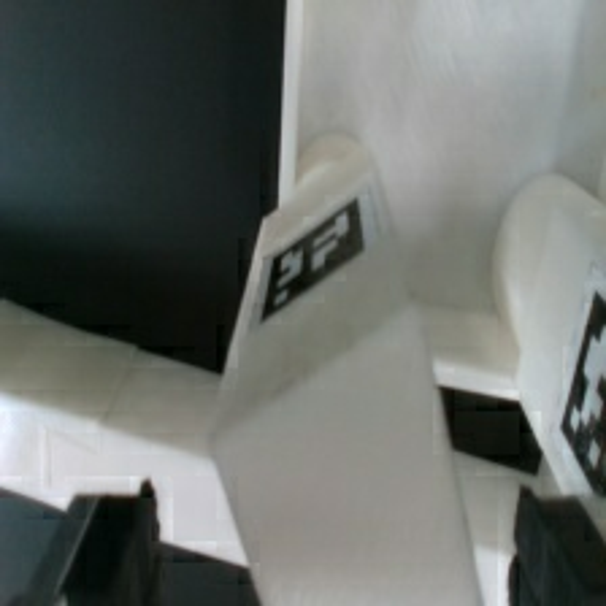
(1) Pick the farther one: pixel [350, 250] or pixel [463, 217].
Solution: That's pixel [463, 217].
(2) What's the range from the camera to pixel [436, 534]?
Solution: Its depth is about 6.1 cm.
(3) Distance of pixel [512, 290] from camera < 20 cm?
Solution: yes
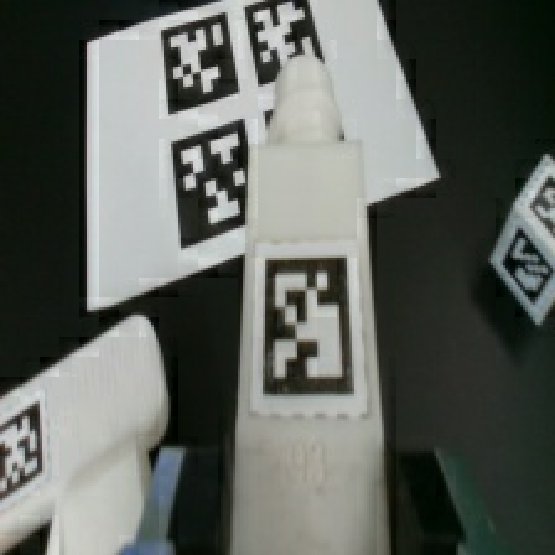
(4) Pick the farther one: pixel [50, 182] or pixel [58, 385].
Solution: That's pixel [50, 182].
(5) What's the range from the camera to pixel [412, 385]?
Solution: Its depth is about 20.2 cm.
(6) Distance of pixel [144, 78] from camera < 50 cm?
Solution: yes
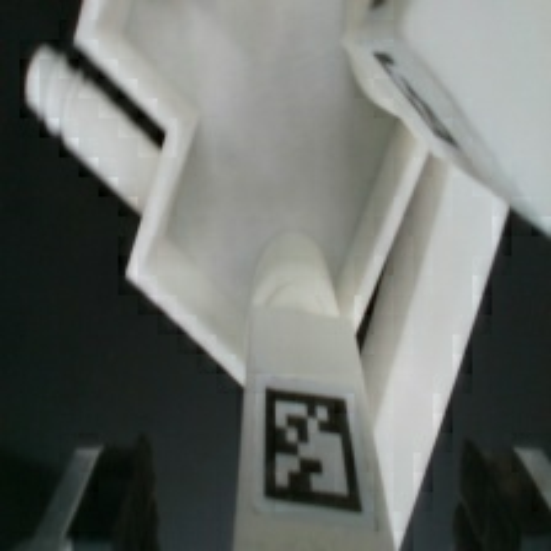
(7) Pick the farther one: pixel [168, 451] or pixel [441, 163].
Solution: That's pixel [168, 451].
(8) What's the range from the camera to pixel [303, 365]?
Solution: Its depth is about 10.0 cm.
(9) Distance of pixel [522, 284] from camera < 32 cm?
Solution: yes
